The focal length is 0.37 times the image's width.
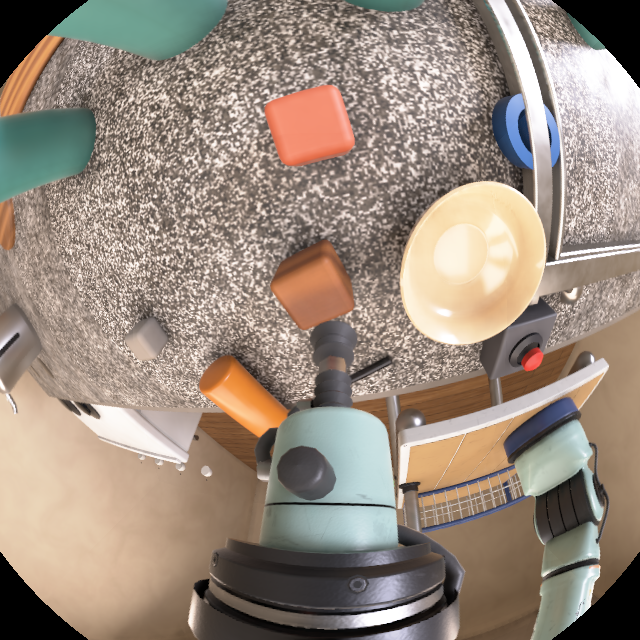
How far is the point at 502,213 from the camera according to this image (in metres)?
0.153

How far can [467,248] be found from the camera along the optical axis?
7.43 inches

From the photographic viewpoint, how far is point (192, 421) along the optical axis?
2.886 feet

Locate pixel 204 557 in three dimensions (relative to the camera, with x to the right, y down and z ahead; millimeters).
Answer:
(-1315, 2703, 1494)

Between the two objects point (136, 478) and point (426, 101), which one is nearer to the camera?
point (426, 101)

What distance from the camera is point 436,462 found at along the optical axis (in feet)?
1.120

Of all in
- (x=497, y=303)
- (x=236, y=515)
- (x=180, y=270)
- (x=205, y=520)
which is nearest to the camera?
(x=497, y=303)

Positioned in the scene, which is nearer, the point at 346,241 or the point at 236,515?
the point at 346,241

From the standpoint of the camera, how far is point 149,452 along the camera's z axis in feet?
2.511

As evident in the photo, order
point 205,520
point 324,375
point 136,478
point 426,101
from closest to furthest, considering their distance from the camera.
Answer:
1. point 324,375
2. point 426,101
3. point 136,478
4. point 205,520

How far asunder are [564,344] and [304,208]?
47.4cm

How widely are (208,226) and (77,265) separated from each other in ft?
0.848

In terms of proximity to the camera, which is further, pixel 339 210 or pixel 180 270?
pixel 180 270

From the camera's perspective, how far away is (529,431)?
254 millimetres

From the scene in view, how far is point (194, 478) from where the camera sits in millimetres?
1984

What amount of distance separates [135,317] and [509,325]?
470 mm

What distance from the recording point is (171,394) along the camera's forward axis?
37.2cm

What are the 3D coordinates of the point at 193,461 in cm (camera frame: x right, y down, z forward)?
(-141.8, 158.6, 207.7)

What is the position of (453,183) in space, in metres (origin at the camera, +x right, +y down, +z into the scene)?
(0.117, -0.119, 0.161)

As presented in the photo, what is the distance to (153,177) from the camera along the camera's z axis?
0.163m

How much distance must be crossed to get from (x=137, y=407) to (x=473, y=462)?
2.559 ft

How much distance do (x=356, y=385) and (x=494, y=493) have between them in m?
3.565

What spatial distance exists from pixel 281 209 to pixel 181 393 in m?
0.360
